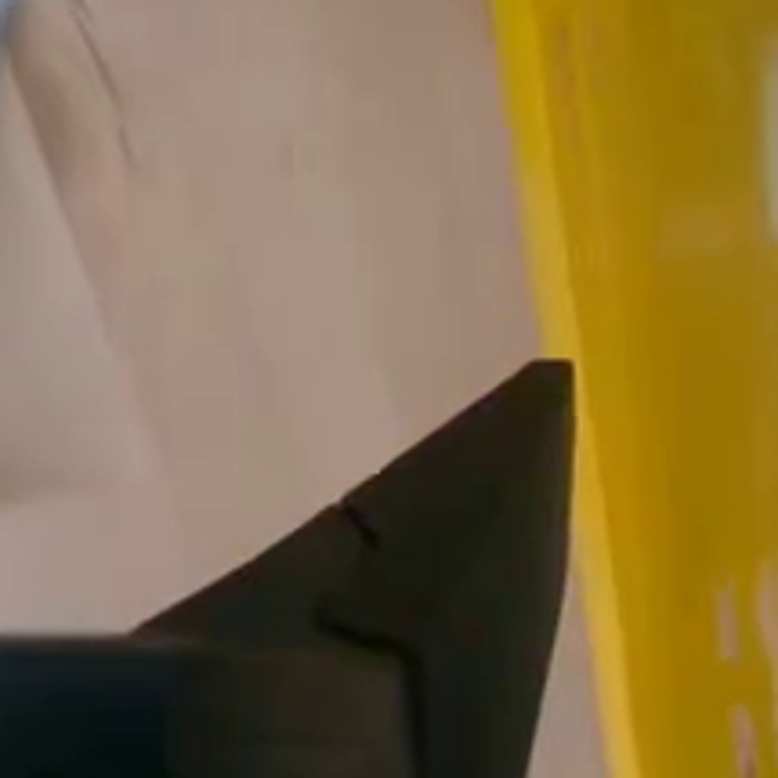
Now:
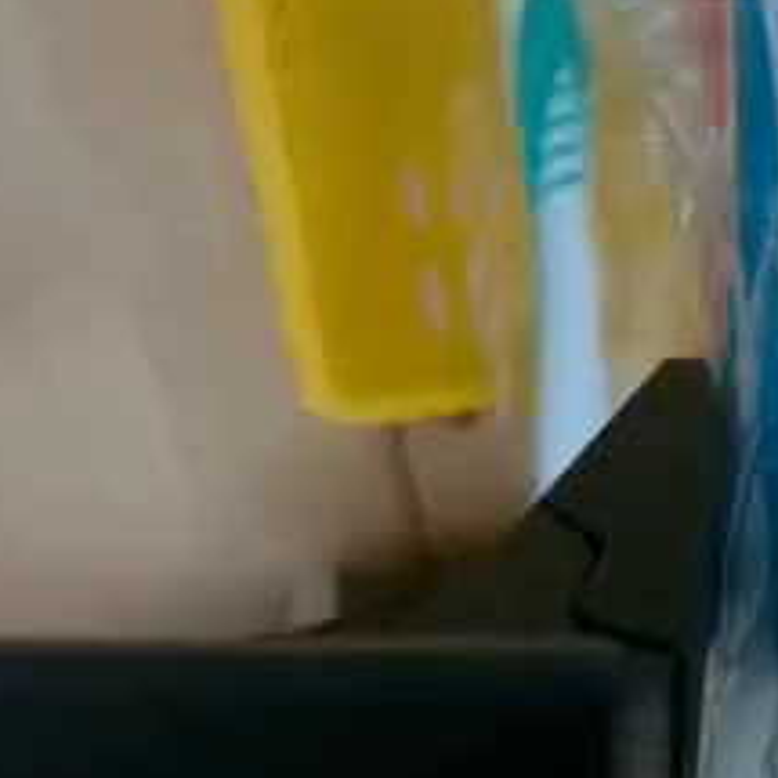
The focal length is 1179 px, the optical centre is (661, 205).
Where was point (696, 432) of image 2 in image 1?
on the gripper
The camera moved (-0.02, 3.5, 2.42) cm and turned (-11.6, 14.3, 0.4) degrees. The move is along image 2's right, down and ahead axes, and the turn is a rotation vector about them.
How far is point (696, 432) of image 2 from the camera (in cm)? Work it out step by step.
Same point in image 1: it moves with the camera, so can't triangulate
Depth ~ 8.7 cm
